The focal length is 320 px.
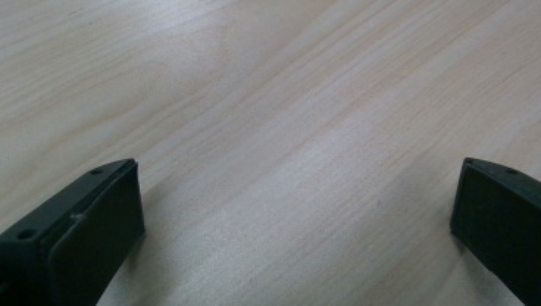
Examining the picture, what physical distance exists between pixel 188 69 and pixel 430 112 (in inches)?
3.58

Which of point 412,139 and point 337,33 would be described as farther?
point 337,33

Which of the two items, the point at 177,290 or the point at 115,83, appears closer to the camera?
the point at 177,290

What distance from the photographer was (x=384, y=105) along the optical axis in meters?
0.117

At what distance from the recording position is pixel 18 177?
0.101 m

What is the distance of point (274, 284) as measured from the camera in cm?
9.0

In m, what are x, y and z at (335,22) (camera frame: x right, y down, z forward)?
(0.028, -0.055, 0.134)

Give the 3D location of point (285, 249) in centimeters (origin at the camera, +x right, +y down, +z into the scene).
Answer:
(0.4, 2.8, 9.4)

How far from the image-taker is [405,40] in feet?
0.429

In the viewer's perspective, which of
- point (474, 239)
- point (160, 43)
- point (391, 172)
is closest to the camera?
point (474, 239)

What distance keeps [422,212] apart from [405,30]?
78mm

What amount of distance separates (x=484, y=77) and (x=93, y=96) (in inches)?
5.84

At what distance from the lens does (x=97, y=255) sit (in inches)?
2.57

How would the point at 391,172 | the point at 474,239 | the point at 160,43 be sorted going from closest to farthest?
the point at 474,239 → the point at 391,172 → the point at 160,43

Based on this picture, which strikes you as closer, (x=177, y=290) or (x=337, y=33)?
(x=177, y=290)

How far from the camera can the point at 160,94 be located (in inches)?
4.58

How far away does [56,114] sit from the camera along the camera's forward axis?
0.112 metres

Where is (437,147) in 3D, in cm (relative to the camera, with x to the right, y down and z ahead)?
(5.7, -0.2, 11.0)

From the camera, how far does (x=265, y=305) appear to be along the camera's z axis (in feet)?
0.289

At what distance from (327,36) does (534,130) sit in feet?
0.270

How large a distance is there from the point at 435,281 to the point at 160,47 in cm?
12.5

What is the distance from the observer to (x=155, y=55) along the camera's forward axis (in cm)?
12.4

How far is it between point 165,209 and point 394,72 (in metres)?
0.098
